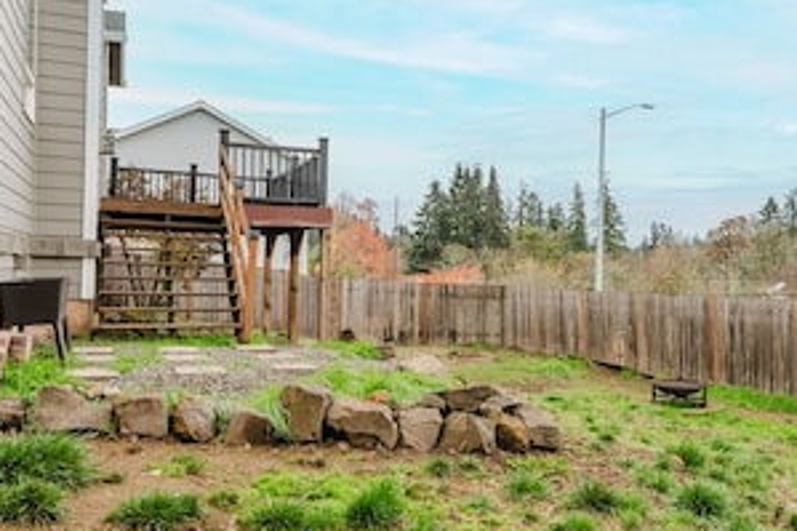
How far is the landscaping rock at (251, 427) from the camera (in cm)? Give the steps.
Opposite edges: (223, 429), (273, 429)
True span ≈ 33.7 cm
Span in the image = 273 − 223 = 50 px
Focal length ≈ 810 px
Depth = focal length × true span ÷ span in the image = 810 × 33.7 ÷ 50 = 545.9 cm
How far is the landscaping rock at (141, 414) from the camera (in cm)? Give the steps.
Opposite edges: (112, 415), (169, 415)
True span ≈ 36.8 cm
Span in the image = 169 − 112 = 57 px
Depth = focal length × true span ÷ span in the image = 810 × 36.8 ÷ 57 = 522.9 cm
